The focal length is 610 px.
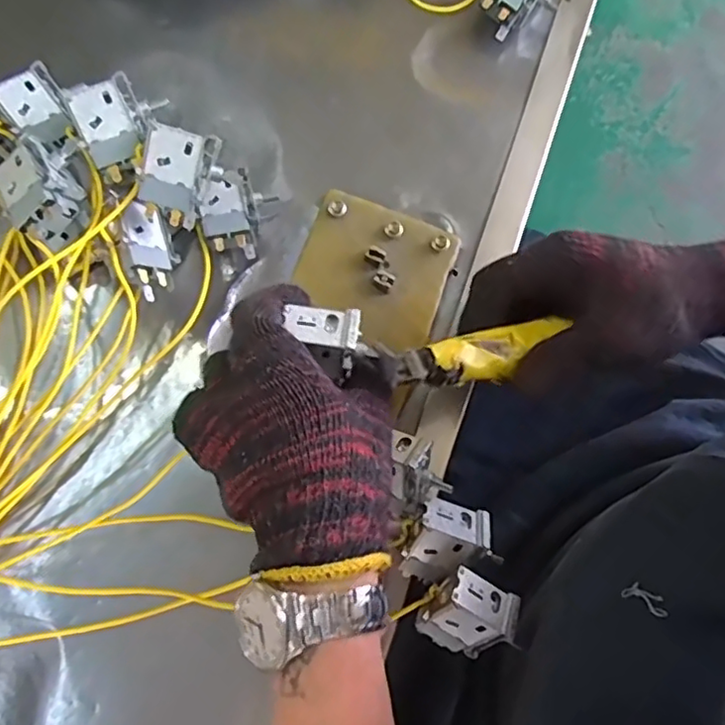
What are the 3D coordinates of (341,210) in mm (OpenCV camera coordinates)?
(-14, -102, 412)

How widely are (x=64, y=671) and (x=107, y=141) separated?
0.307 meters

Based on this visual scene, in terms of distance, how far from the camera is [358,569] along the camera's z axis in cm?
26.1

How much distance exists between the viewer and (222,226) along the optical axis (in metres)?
0.393

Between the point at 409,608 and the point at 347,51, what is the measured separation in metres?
0.396

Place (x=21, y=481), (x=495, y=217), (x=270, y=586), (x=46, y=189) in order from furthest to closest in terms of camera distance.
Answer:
(x=495, y=217)
(x=21, y=481)
(x=46, y=189)
(x=270, y=586)

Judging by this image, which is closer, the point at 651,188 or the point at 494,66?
the point at 494,66

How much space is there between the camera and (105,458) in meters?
0.389

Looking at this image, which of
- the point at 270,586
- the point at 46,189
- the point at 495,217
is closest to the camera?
the point at 270,586

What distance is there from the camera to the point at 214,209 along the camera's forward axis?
39.4cm

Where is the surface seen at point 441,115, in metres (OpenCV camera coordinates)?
(0.057, -0.177, 0.441)

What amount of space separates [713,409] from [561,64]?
276 millimetres

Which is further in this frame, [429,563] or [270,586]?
[429,563]

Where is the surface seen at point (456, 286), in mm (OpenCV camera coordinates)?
(63, -51, 415)

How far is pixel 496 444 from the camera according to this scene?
475 millimetres

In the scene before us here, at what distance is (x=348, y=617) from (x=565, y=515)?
226mm

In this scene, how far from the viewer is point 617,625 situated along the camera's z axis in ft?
0.915

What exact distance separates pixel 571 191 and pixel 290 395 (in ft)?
3.780

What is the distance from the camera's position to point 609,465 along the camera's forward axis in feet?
1.421

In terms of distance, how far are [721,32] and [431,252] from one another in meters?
1.367

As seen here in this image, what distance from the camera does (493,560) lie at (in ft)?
1.151

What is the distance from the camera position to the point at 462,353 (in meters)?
0.314

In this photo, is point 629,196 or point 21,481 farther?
point 629,196
